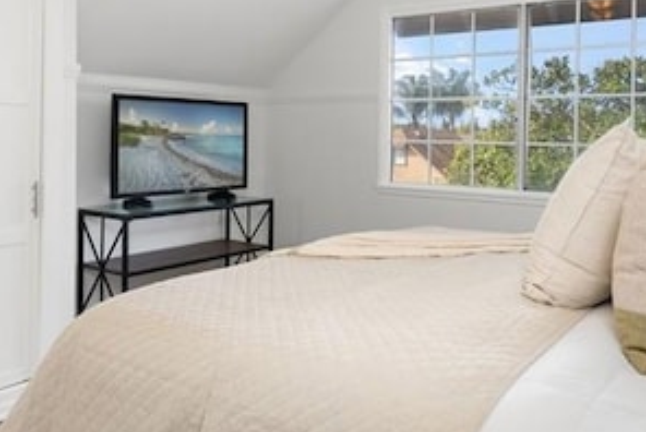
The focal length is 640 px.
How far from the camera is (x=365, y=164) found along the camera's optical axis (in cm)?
450

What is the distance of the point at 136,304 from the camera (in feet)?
5.09

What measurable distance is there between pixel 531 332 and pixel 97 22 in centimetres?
303

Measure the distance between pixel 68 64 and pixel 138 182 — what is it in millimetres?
1139

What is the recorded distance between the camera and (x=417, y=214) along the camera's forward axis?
4.31 meters

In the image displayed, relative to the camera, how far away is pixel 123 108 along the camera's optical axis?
383 centimetres

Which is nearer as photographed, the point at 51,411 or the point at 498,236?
the point at 51,411

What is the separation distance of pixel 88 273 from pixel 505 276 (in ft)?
9.52

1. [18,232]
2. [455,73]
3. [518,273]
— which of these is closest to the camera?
[518,273]

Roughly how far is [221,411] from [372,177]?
3413 millimetres

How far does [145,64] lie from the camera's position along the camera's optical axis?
4.01 meters

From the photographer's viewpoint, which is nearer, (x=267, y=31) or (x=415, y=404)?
(x=415, y=404)

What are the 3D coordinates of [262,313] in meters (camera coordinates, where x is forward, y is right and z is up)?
(1.48, -0.13, -0.21)

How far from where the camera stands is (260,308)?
1.52 m

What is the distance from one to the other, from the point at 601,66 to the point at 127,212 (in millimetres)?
2843

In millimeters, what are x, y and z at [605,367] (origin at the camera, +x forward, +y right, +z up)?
(1134, 491, -258)

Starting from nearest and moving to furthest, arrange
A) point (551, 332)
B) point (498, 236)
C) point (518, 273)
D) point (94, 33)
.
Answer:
point (551, 332) → point (518, 273) → point (498, 236) → point (94, 33)

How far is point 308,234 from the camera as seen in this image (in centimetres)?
486

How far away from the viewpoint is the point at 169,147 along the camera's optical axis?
13.5ft

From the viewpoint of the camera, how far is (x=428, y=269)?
1.98m

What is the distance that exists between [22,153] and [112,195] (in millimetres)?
989

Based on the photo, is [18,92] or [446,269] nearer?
[446,269]

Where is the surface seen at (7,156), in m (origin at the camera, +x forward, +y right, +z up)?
(2.79, -1.35, 0.27)
